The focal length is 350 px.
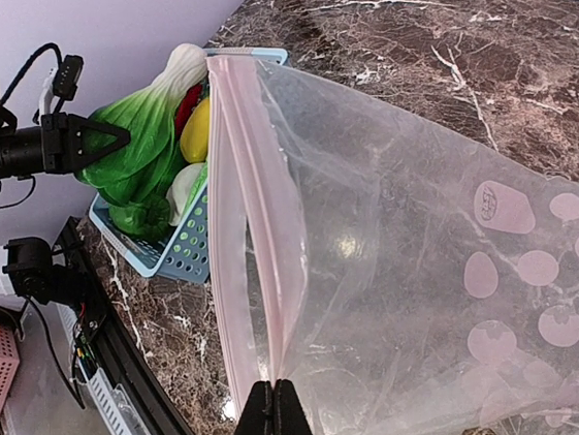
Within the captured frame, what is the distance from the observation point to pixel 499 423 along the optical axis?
8.37 inches

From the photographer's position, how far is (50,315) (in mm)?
563

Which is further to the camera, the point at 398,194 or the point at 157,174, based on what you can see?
the point at 157,174

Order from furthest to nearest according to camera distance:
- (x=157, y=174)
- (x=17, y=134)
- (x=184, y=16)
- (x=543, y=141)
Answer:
(x=184, y=16) > (x=157, y=174) > (x=17, y=134) > (x=543, y=141)

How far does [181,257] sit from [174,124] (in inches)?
7.25

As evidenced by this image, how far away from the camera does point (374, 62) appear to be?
0.413m

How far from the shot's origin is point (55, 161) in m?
0.316

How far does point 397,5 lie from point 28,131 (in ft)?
1.681

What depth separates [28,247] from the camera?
41.7 cm

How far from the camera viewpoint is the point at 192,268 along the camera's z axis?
381 mm

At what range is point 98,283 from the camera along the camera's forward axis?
51.8 cm

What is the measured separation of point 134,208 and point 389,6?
0.452 m

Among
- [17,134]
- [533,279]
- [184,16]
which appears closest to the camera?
[533,279]

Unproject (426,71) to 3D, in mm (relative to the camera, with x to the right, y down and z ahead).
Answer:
(162, -169, 370)

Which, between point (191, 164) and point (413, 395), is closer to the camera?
point (413, 395)

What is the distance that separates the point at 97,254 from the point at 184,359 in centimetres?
28.7

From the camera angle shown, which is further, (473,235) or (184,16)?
(184,16)

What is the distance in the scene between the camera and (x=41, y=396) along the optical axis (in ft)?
1.618

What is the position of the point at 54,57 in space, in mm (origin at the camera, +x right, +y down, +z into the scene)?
(-422, -291, 495)

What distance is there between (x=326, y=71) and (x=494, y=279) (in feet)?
1.089

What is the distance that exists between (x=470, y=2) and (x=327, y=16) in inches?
8.77

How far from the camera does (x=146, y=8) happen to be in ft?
1.883

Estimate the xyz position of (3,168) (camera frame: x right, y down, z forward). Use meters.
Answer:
(-0.317, -0.054, 0.301)
